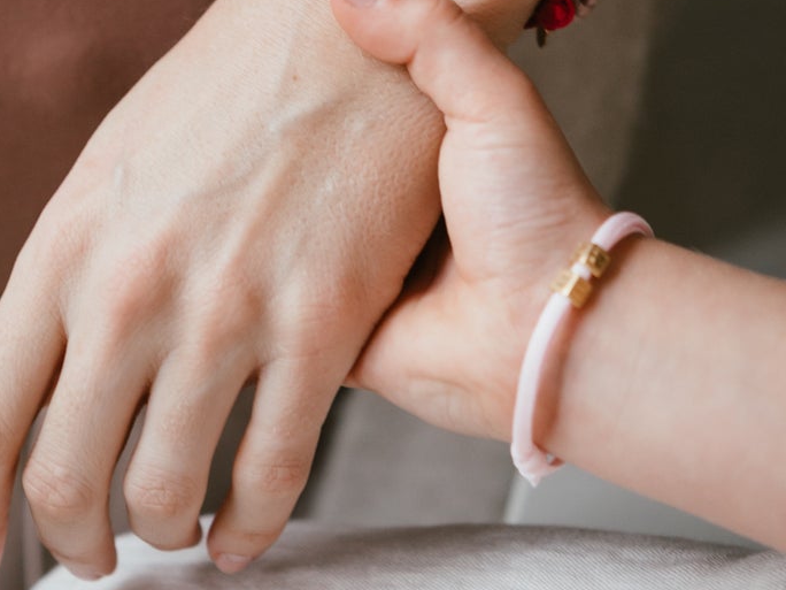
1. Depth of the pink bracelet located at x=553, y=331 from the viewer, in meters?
Close to 0.331 m.
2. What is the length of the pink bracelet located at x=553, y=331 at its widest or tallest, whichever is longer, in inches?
2.0 in or so.
